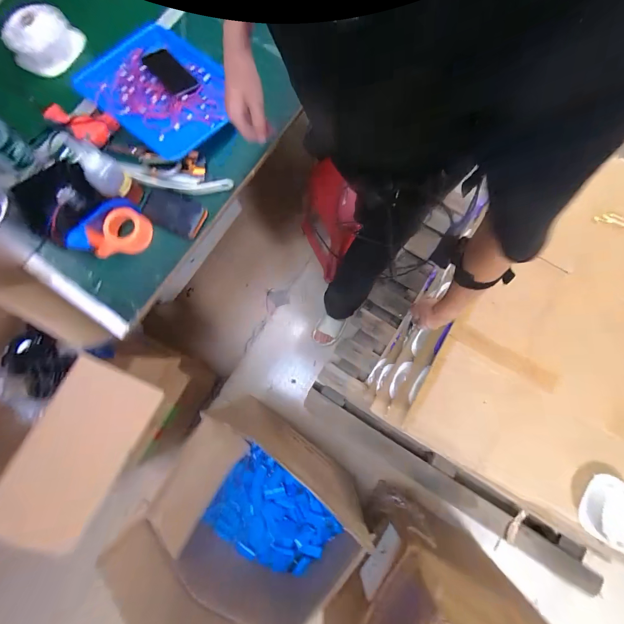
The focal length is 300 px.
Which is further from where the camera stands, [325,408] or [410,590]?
[325,408]

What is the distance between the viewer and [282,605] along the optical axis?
3.064ft

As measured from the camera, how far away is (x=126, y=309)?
1.967ft

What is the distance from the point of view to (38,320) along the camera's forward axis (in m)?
0.64

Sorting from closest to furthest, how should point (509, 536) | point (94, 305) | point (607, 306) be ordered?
point (94, 305) < point (607, 306) < point (509, 536)

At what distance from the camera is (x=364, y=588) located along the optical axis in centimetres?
79.5

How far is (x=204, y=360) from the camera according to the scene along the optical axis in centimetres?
120.3

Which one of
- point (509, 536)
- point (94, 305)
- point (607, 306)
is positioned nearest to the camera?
point (94, 305)

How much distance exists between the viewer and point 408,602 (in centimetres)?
63.2

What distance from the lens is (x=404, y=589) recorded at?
0.67m

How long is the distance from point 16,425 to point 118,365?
2.538 feet

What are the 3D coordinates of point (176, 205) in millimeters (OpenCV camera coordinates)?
(-275, -216, 610)

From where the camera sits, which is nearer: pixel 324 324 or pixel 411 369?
pixel 411 369

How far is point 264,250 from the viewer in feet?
4.26

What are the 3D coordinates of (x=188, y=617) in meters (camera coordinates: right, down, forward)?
(-0.324, 0.806, 0.791)

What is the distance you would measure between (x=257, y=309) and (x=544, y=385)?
3.308ft

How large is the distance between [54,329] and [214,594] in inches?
33.55

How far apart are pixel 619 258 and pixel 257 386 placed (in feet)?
4.01

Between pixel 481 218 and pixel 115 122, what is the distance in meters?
0.73

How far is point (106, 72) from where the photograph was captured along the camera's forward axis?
65.7 cm

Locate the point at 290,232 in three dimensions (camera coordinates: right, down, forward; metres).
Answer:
(-0.092, -0.347, 1.311)

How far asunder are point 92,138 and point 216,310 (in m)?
0.73

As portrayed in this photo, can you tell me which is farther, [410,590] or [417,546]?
[417,546]
